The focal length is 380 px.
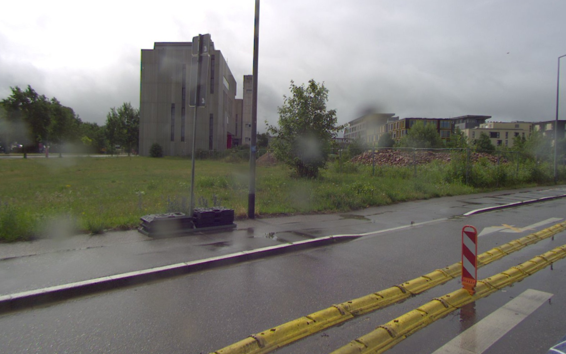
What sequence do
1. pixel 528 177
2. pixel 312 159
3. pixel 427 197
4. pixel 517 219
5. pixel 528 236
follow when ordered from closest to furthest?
pixel 528 236 < pixel 517 219 < pixel 427 197 < pixel 312 159 < pixel 528 177

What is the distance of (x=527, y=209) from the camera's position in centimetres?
1255

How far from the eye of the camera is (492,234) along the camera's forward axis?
8.23 meters

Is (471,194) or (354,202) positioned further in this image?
(471,194)

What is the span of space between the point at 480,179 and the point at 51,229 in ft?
62.8

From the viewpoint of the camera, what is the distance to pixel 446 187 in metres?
17.0

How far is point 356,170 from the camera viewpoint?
90.3 feet

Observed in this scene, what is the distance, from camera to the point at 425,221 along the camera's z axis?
9.82 m

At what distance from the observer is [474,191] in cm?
1747

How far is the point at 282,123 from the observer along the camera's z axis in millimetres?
19696

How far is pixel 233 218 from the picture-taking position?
25.0ft

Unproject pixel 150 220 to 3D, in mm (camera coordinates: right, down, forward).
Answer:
(-2271, 710, 6428)

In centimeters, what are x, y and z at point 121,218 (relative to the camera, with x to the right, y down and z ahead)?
(-299, 75, 693)

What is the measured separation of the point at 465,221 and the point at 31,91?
60924 mm

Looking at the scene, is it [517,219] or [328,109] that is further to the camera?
[328,109]

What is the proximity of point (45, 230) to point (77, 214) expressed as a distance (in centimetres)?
144

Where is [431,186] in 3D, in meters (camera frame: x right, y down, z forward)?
(6.68, 0.39, 17.86)

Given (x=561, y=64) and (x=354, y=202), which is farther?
(x=561, y=64)

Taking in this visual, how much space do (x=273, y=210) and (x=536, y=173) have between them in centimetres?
2267

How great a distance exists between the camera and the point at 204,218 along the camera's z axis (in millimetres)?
7135

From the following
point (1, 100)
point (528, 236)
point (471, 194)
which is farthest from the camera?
point (1, 100)

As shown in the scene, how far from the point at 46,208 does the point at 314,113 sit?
15.3m

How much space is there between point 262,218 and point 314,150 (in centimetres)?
1142
